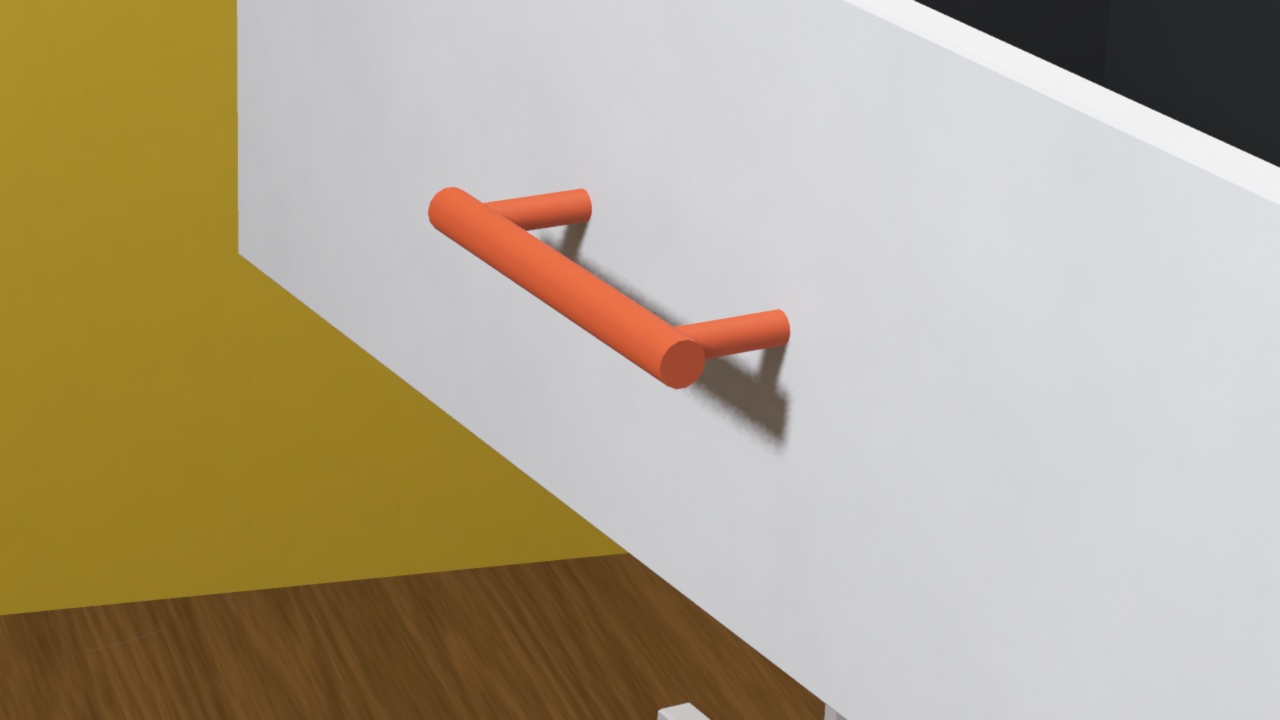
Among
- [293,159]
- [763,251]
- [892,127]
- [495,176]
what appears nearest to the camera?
[892,127]

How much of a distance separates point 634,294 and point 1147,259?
19.5 centimetres

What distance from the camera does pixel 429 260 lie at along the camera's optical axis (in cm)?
91.3

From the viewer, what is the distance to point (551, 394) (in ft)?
2.837

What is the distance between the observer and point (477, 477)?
5.331ft

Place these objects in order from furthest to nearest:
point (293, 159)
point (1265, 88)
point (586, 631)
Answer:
point (586, 631) → point (1265, 88) → point (293, 159)

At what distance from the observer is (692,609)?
160.8cm

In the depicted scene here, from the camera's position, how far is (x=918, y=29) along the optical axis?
703 mm

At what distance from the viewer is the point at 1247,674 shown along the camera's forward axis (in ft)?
2.104

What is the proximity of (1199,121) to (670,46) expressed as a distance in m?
0.360

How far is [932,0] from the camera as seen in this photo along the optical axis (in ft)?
3.620

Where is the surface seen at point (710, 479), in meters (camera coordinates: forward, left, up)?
(0.802, -0.016, -0.027)

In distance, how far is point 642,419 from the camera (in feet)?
2.710

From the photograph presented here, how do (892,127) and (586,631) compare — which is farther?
(586,631)

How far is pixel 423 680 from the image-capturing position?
153.3 centimetres

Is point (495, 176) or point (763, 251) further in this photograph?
point (495, 176)

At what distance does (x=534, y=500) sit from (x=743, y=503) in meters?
0.850

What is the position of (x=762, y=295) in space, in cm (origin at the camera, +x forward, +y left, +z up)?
(77.0, -2.6, 1.4)

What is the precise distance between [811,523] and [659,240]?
80 mm

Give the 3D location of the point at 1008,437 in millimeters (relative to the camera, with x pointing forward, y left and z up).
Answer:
(696, -71, -15)

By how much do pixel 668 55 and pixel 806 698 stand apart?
2.535 feet

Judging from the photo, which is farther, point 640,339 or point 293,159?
point 293,159

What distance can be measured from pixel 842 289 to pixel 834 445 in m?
0.035
